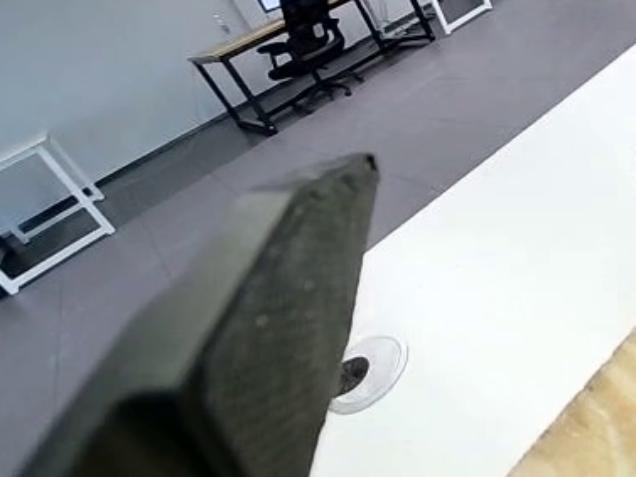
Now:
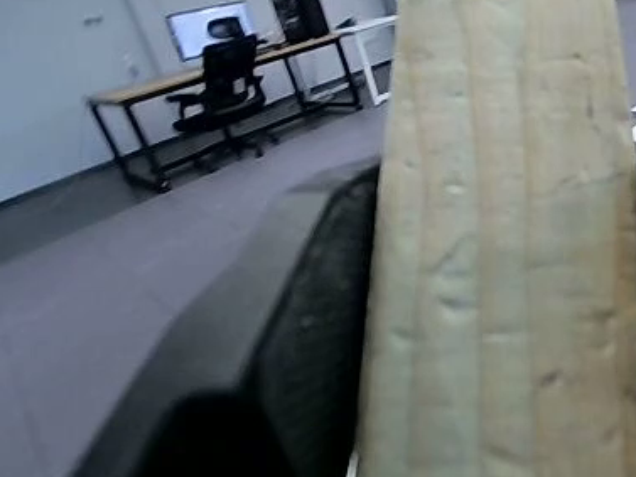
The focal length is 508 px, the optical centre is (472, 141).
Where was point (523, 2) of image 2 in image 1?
moved
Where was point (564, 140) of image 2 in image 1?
moved
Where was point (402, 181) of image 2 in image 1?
moved
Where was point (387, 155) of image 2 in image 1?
moved
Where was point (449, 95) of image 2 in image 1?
moved
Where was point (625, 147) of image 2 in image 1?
moved
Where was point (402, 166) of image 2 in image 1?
moved
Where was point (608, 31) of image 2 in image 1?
moved
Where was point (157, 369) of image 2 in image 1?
on the gripper
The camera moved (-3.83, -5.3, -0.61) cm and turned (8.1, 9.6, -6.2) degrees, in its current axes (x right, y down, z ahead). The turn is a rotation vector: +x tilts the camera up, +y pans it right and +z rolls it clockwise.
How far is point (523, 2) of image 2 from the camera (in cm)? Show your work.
Match in image 1: it moved, so can't triangulate
Depth by eye ≈ 8.7 cm
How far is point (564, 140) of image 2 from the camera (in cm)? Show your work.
Match in image 1: it moved, so can't triangulate
Depth by eye ≈ 7.9 cm
